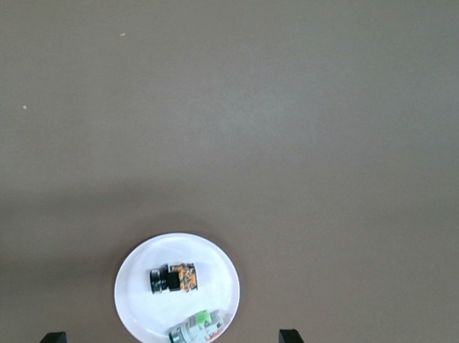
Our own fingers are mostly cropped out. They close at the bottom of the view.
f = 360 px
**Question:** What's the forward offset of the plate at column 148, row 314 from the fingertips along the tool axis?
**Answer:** approximately 37.1 centimetres

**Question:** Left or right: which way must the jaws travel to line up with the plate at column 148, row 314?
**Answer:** left

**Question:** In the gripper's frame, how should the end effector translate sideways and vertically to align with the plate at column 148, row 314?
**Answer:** left 5.9 centimetres; down 14.9 centimetres

